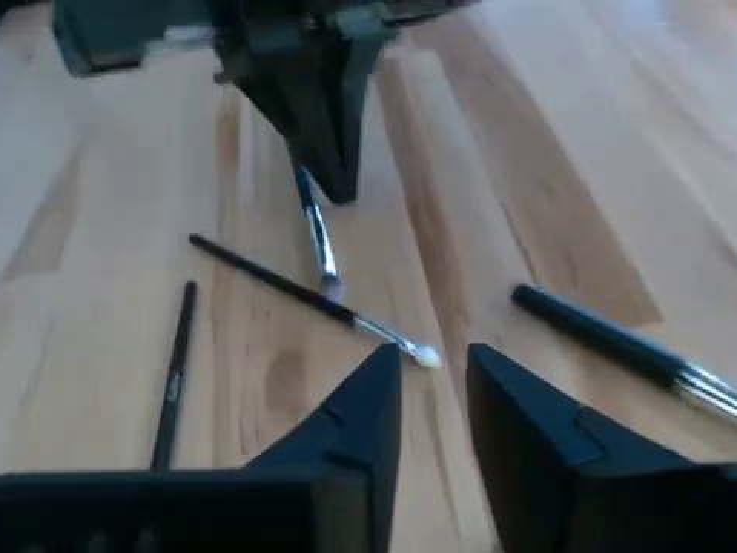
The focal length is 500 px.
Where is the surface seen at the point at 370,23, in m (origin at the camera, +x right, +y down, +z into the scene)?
(0.001, -0.106, 0.208)

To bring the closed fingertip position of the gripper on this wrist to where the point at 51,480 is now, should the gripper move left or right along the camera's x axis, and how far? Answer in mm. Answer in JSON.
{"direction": "left", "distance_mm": 38}

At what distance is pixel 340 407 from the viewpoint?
74 millimetres

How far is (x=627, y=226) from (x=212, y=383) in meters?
0.194

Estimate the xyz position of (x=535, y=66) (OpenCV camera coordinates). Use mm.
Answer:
(104, -130, 303)

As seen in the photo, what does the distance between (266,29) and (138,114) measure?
0.609 feet

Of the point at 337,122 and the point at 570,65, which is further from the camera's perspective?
the point at 570,65

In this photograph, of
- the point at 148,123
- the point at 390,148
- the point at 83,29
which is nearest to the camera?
the point at 83,29

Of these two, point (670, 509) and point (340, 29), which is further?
point (340, 29)

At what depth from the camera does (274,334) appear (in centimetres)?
21.7

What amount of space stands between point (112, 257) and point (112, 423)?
9.3cm

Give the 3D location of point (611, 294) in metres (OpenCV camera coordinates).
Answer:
(0.101, 0.007, 0.201)

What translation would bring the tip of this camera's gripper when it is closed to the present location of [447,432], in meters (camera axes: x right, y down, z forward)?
(0.013, 0.038, 0.071)

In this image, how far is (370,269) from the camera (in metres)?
0.229

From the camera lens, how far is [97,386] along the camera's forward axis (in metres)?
0.215

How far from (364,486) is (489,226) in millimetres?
193

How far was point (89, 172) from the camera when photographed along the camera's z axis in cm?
30.6

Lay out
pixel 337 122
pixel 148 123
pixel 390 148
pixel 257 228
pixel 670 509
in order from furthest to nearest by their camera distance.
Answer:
pixel 148 123, pixel 390 148, pixel 257 228, pixel 337 122, pixel 670 509

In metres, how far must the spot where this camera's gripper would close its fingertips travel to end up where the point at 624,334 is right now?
0.107

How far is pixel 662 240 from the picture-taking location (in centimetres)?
21.2

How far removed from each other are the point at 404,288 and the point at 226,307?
81 mm

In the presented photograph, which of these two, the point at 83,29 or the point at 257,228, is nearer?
the point at 83,29

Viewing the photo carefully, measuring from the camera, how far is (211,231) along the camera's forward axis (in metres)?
0.261

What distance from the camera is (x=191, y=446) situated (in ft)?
0.632

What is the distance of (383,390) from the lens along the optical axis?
8.0 cm

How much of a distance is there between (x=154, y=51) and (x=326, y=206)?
108mm

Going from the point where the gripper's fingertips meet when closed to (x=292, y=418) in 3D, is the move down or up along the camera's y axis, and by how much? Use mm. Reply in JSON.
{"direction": "down", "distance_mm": 36}
